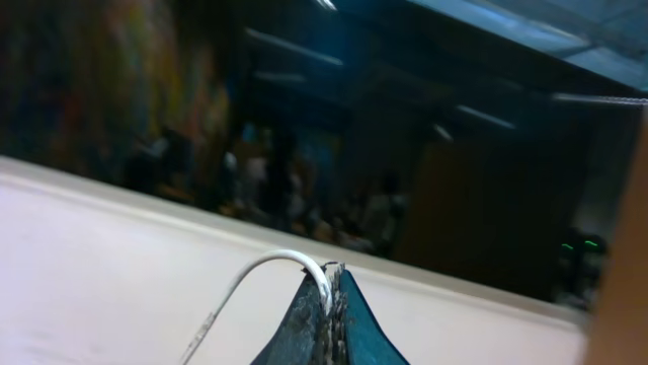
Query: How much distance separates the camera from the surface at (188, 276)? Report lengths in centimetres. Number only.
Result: 47.4
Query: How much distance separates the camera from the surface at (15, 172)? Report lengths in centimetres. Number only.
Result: 44.9
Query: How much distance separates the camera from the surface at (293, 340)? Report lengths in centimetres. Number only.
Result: 6.4
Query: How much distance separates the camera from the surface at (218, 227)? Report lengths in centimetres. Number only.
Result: 48.8
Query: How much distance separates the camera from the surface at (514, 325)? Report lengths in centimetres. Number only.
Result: 55.4
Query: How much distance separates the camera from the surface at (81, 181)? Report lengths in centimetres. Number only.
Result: 47.7
